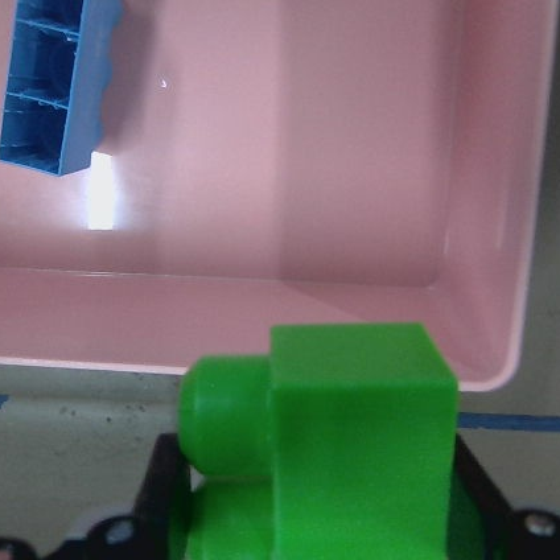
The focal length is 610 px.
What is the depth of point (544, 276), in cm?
34.0
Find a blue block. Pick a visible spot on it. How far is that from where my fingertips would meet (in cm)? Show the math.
Where the fingertips would meet: pixel (308, 464), depth ≈ 16.0 cm
Blue block: pixel (68, 1), depth ≈ 29.3 cm
Ahead = object depth - fingertip depth = 29.3 - 16.0 = 13.3 cm
Right of the fingertips ≈ -10.5 cm
Down from the fingertips ≈ -17.3 cm
Straight-line distance = √(ahead² + right² + down²) = √(13.3² + (-10.5)² + (-17.3)²) = 24.2 cm
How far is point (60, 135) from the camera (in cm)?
30.5
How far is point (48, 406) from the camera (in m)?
0.382
